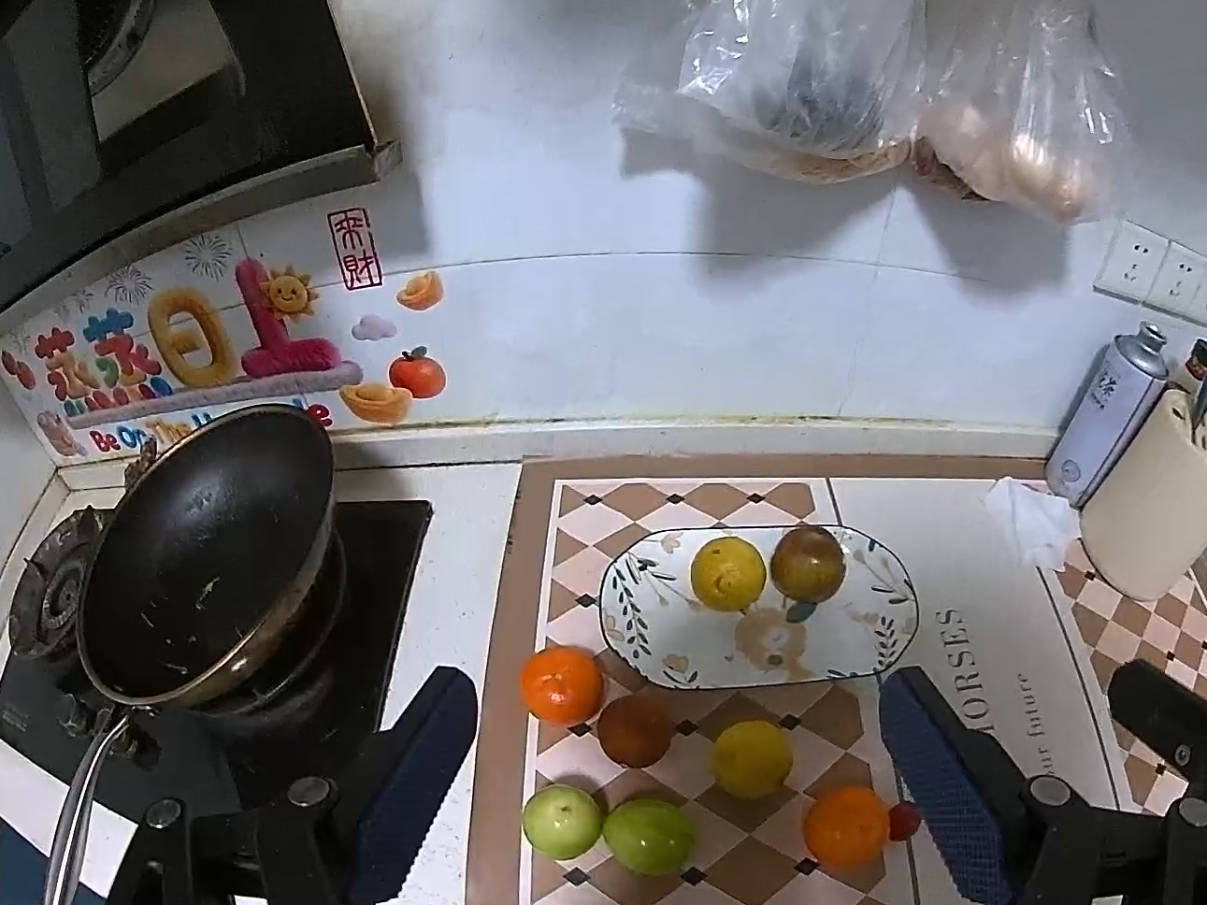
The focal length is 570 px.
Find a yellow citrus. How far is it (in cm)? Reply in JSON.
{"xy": [728, 572], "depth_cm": 44.9}
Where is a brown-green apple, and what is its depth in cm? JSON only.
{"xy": [808, 563], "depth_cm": 45.7}
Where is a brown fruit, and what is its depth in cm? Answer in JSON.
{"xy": [637, 731], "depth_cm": 37.2}
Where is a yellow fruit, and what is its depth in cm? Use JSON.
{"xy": [752, 759], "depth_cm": 36.0}
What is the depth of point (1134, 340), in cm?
45.2
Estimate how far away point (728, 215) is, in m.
0.423
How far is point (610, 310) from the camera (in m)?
0.490
